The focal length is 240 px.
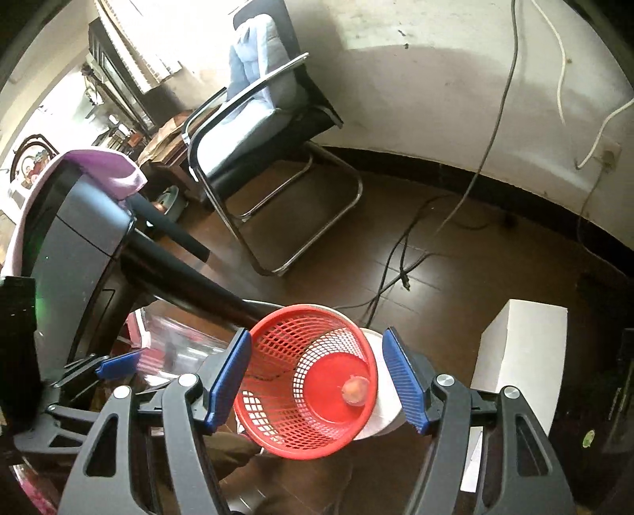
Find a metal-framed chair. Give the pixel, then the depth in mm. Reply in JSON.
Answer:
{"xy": [262, 131], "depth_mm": 560}

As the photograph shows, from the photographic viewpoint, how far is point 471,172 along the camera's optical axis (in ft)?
2.208

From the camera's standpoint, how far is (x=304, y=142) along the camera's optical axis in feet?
2.150

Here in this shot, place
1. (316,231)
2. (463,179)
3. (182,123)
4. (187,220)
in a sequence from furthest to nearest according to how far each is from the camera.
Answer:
(187,220) > (182,123) > (316,231) > (463,179)

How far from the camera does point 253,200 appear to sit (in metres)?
1.266

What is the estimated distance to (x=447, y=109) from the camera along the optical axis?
0.544 m

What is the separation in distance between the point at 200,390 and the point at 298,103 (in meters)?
0.696

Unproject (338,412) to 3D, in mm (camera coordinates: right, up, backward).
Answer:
(35, -260, -386)

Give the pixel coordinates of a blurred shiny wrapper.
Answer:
(174, 345)

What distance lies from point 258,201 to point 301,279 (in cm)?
58.3

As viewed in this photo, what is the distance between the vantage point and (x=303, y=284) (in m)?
0.880

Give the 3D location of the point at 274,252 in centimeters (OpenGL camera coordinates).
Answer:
(-19.2, 6.7, -102.9)

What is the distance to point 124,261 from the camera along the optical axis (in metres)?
0.198

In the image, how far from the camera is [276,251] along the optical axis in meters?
1.026

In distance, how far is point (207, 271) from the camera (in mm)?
1156

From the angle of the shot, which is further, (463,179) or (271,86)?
(463,179)

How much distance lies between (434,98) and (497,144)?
23.5cm

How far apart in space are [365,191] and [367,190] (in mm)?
13

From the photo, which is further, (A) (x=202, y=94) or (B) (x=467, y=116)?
(A) (x=202, y=94)

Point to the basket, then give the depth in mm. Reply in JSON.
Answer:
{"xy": [330, 390], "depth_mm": 411}
